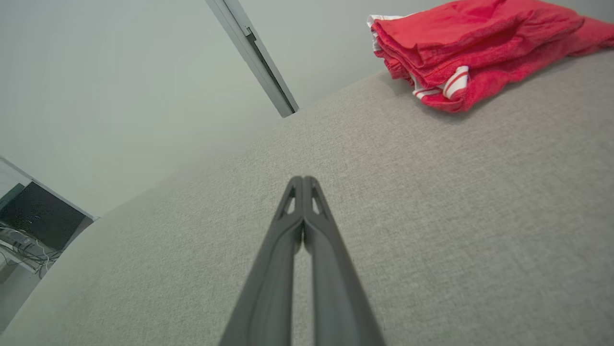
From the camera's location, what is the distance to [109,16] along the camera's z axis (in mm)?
558

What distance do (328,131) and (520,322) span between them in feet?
0.82

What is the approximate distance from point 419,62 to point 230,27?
1.737 feet

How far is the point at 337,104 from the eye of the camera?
37.0 centimetres

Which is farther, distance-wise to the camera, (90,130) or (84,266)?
(90,130)

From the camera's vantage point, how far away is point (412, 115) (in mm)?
258

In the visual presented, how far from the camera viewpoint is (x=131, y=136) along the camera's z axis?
77.3 centimetres

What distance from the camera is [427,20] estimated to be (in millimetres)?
277

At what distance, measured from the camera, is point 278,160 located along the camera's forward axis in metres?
0.32

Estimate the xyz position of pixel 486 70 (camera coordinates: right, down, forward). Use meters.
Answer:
(0.174, -0.094, 0.222)

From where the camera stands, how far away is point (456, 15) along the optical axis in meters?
0.27

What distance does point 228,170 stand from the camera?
37.2 cm

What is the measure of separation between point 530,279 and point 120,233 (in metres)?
0.54

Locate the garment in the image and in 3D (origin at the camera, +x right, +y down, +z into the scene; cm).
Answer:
(470, 43), at (15.5, -11.8, 21.7)

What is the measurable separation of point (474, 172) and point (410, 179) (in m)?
0.05

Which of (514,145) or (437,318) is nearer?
(437,318)

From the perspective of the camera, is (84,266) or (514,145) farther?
(84,266)

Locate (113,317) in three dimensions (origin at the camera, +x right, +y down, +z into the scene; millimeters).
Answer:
(-216, 167, 253)
